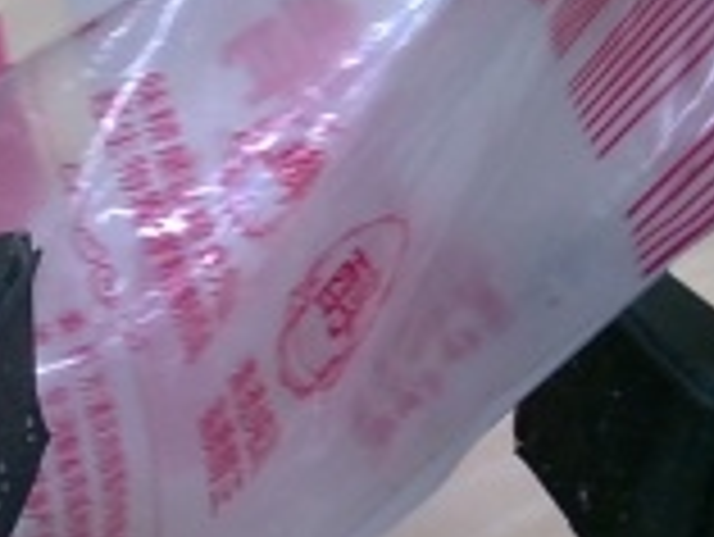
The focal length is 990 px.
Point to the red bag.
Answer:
(320,220)

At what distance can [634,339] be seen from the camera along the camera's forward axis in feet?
0.285

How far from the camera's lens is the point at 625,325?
8.8 centimetres

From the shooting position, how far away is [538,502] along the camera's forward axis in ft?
0.647

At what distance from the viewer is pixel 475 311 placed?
0.082m

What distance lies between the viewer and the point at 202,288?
95 mm

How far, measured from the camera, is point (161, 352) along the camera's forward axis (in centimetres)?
9.4
